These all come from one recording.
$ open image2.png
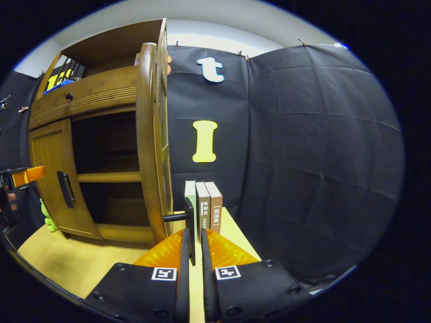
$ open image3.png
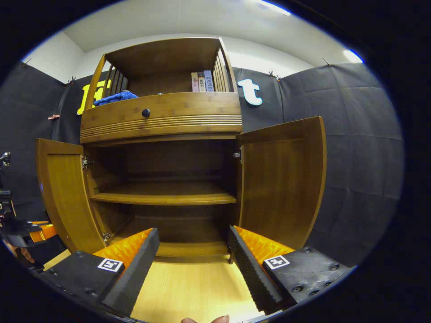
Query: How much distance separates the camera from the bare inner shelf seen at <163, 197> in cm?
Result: 48
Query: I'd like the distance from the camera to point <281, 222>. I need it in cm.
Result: 24
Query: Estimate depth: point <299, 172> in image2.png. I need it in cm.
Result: 76
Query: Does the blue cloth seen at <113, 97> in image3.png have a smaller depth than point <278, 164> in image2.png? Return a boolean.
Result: true
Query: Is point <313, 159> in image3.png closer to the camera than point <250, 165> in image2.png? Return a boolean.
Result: true
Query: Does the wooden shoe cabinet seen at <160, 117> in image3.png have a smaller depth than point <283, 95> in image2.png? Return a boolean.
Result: true
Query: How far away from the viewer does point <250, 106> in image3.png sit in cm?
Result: 106
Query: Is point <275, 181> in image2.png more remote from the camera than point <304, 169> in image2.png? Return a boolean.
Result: true
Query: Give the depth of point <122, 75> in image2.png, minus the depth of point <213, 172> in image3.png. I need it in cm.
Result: -56
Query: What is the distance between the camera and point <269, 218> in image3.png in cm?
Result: 29
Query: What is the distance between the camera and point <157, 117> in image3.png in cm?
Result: 39
